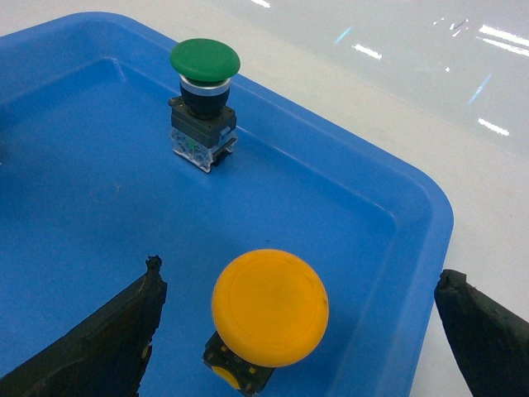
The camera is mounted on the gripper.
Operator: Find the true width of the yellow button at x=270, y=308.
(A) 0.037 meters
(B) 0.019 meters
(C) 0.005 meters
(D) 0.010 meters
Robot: A
